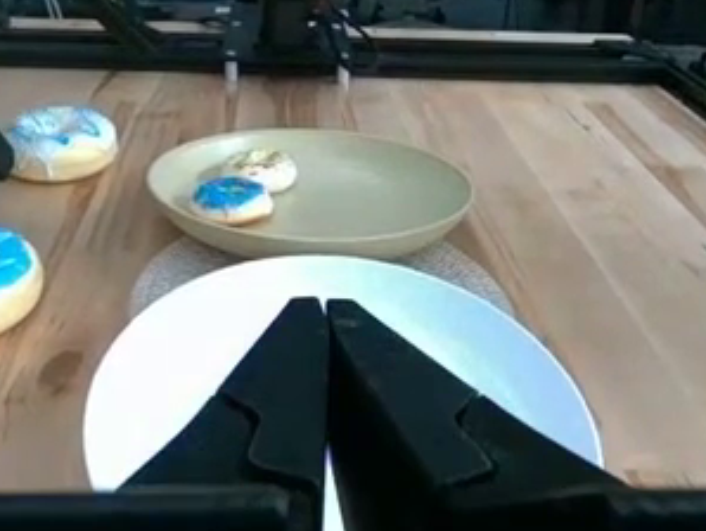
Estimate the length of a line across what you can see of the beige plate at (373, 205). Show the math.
Actual size ≈ 18.8 cm
Edges: (152, 193), (472, 193)
Apparent size = 472 - 152 = 320 px
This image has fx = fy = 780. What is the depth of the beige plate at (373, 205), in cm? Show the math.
Depth = focal length · actual size / apparent size = 780 · 18.8 / 320 = 45.8 cm
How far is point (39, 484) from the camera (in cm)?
29.6
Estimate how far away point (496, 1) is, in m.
3.11
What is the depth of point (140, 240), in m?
0.47
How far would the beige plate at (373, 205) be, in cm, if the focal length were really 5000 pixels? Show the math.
Depth = focal length · actual size / apparent size = 5000 · 18.8 / 320 = 293.8 cm
